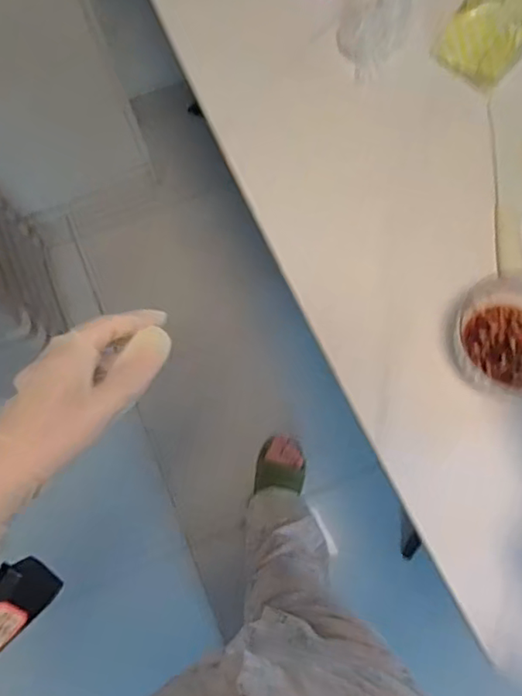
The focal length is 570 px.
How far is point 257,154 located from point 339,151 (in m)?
0.10

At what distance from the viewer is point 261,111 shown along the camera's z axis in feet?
2.18

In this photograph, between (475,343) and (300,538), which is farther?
(300,538)

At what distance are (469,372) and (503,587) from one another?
0.21 metres

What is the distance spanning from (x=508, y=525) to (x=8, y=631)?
17.35 inches

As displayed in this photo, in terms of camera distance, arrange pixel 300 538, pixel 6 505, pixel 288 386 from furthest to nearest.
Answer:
pixel 288 386
pixel 300 538
pixel 6 505

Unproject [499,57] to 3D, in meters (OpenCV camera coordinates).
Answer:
(0.265, -0.319, 0.643)

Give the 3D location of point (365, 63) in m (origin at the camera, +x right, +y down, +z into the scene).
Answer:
(0.121, -0.322, 0.675)

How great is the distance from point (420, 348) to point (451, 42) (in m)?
0.37

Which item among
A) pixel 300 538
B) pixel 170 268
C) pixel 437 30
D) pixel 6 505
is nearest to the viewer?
pixel 6 505

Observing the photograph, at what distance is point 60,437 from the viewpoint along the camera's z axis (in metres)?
0.34

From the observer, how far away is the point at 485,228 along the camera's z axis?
62.1cm

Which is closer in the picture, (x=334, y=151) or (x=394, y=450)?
(x=394, y=450)

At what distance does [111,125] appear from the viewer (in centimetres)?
140.2

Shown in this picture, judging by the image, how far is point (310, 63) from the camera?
682 mm

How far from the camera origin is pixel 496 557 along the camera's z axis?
52.7 centimetres

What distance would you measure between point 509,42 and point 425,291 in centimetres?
29.2

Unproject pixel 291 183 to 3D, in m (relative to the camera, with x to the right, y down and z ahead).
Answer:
(0.036, -0.183, 0.658)

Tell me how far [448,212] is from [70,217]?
3.666 feet

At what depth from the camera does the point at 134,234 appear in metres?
1.57

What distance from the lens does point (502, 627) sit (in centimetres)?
50.3

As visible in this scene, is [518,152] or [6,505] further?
[518,152]

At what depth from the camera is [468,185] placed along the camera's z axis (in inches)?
25.43
